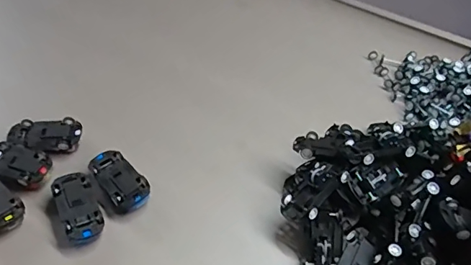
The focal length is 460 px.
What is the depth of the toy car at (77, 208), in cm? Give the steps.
Edges: (65, 174), (89, 242)
Actual size ≈ 5.8 cm
Size in pixels = √((89 − 65)² + (242 − 174)²) = 72 px
Distance from the camera = focal length × actual size / size in pixels = 460 × 5.8 / 72 = 37.1 cm
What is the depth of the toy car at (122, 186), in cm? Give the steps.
Edges: (103, 151), (139, 208)
Actual size ≈ 5.7 cm
Size in pixels = √((139 − 103)² + (208 − 151)²) = 67 px
Distance from the camera = focal length × actual size / size in pixels = 460 × 5.7 / 67 = 39.1 cm
